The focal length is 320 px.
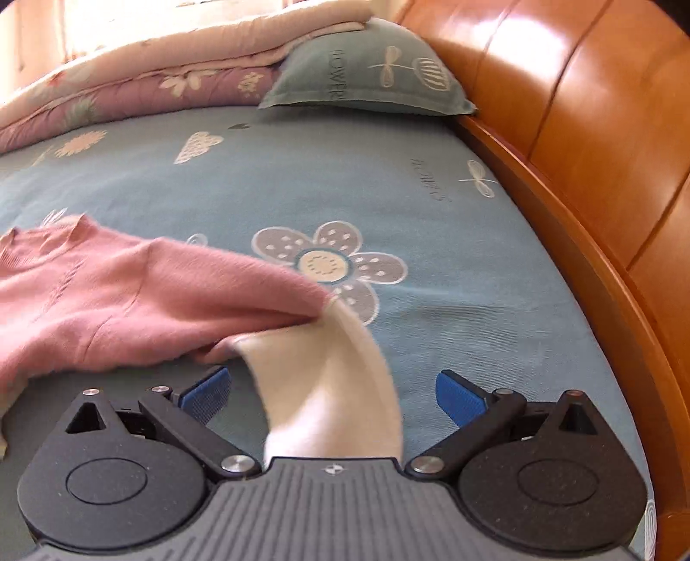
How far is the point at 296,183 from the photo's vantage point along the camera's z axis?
0.413 metres

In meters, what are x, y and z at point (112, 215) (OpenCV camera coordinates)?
(-0.297, -0.110, 0.346)

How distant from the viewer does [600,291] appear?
0.923ft

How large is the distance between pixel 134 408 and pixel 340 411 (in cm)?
12.5

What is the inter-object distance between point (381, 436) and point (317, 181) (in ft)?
1.137

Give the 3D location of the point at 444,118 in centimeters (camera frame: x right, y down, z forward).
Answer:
(25.8, -42.0, 64.3)

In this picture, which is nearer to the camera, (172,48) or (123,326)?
(123,326)

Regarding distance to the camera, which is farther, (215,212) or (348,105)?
(348,105)

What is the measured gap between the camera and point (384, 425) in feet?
0.590

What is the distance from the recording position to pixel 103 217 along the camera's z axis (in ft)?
1.121

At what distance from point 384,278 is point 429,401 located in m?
0.129

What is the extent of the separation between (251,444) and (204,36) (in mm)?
843

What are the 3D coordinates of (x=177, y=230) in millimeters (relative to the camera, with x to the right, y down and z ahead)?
(-181, -77, 334)

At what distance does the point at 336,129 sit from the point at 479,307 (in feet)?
1.450

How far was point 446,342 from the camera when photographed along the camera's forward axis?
262 millimetres

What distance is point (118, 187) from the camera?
38.9 centimetres

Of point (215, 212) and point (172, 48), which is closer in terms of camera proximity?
point (215, 212)

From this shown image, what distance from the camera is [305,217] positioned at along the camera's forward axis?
1.202ft

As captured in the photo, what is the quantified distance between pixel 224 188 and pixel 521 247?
0.401 m

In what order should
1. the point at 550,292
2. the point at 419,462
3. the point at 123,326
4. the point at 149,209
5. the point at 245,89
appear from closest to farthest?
the point at 419,462 < the point at 123,326 < the point at 550,292 < the point at 149,209 < the point at 245,89

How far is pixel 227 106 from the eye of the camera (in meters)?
0.642

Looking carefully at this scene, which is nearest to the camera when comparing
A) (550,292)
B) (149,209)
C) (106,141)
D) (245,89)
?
(550,292)

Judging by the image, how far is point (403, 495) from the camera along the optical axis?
48mm
